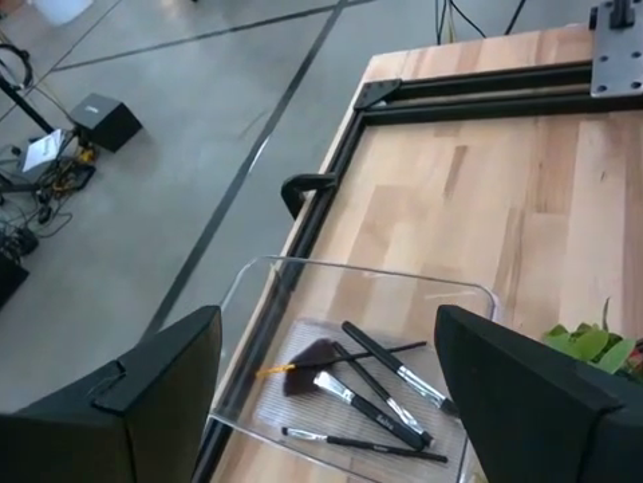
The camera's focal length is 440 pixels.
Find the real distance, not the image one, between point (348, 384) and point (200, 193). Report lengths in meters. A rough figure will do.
approx. 1.94m

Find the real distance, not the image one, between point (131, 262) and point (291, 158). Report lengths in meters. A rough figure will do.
approx. 0.93m

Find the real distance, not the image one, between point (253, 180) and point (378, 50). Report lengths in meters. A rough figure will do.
approx. 1.03m

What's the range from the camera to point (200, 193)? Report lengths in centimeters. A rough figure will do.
approx. 221cm

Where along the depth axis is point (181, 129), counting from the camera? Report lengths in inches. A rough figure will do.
approx. 106in

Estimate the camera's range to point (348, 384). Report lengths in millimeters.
approx. 420mm

